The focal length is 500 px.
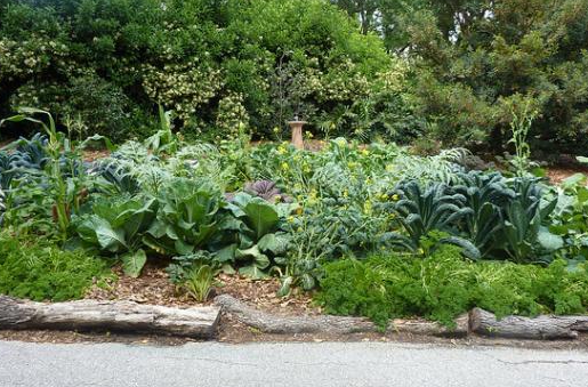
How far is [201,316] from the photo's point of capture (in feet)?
8.92

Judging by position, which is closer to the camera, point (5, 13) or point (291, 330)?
point (291, 330)

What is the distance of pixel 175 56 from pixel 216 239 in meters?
7.23

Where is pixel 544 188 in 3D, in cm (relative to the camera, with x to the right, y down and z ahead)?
(205, -4, 408)

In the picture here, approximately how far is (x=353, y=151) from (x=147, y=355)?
12.1 feet

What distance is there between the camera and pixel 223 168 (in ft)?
17.5

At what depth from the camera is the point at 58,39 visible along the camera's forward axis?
28.5 feet

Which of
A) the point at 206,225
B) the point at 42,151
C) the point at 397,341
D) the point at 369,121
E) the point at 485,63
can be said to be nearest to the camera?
the point at 397,341

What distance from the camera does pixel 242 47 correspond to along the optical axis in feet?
34.6

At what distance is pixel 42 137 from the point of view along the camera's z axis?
4943 mm

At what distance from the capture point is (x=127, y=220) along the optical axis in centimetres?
330

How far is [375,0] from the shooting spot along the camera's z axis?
73.0ft

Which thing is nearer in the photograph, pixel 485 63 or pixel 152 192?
pixel 152 192

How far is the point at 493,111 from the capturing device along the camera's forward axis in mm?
7832

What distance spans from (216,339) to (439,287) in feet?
4.23

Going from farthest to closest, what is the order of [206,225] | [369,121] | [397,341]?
[369,121], [206,225], [397,341]

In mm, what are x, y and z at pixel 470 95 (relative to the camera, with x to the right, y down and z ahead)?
(2886, -1602, 8070)

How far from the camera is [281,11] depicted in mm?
11756

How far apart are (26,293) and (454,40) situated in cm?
901

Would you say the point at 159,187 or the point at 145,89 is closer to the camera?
the point at 159,187

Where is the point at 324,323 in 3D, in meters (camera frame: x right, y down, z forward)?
(0.17, 0.73, 2.79)

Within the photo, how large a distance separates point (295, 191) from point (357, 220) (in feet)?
2.50

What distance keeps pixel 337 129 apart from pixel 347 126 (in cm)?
41
